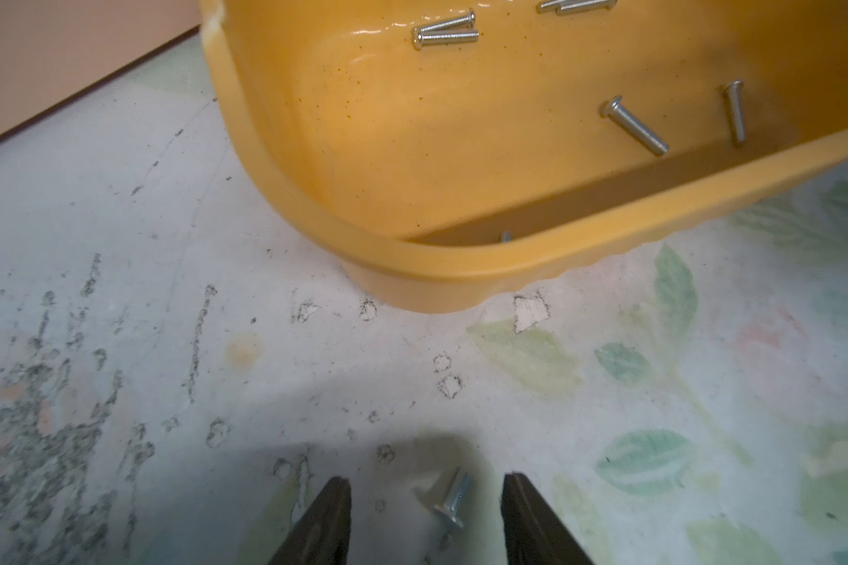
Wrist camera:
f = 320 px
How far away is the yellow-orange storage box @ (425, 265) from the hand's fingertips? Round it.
0.07 m
